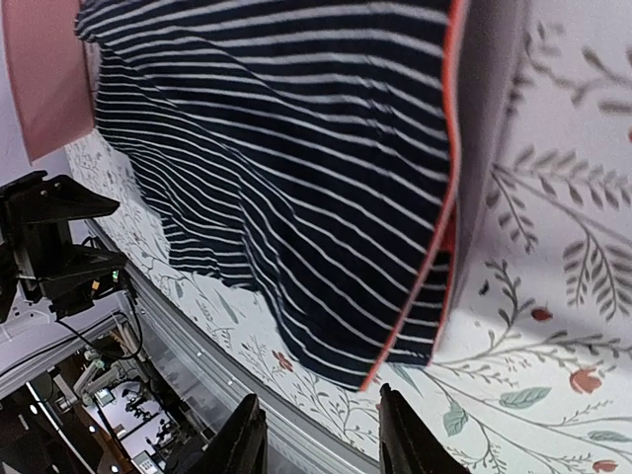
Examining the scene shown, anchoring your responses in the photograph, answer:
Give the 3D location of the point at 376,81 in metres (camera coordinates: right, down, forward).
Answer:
(0.015, -0.039, 0.078)

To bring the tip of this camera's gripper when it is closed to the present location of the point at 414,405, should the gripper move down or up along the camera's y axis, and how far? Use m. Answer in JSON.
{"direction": "down", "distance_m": 0.030}

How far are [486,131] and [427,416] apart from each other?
132mm

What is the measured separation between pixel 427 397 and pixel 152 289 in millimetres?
386

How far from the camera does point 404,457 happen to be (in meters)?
0.066

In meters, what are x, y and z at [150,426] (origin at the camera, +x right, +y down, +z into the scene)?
(-2.050, 2.338, 3.327)

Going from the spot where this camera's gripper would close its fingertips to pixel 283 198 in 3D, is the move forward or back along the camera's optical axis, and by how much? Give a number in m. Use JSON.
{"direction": "forward", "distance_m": 0.025}

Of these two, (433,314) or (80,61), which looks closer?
(433,314)

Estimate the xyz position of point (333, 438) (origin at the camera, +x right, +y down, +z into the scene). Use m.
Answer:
(0.012, 0.160, 0.232)

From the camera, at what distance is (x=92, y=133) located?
325 mm

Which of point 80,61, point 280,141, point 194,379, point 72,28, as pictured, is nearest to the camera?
point 280,141

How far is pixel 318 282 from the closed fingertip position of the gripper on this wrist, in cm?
4.1

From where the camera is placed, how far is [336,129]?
99 mm

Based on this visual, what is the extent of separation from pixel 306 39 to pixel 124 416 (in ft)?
15.426

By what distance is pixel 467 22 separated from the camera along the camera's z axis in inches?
2.58

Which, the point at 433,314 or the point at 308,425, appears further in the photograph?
the point at 308,425

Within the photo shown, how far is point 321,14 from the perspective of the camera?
0.251 ft

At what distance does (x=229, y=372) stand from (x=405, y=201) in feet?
1.004

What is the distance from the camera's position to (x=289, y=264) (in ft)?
0.391

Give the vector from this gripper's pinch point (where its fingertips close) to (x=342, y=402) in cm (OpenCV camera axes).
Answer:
(1.4, 5.1, 9.7)

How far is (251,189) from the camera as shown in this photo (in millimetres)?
140

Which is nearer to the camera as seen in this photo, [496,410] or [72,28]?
[496,410]

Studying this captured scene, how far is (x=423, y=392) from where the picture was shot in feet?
0.446

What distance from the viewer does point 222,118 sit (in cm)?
12.8

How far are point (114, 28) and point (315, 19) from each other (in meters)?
0.123

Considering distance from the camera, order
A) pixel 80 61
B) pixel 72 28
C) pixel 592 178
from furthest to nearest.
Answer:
pixel 80 61 → pixel 72 28 → pixel 592 178

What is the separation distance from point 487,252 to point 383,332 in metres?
0.039
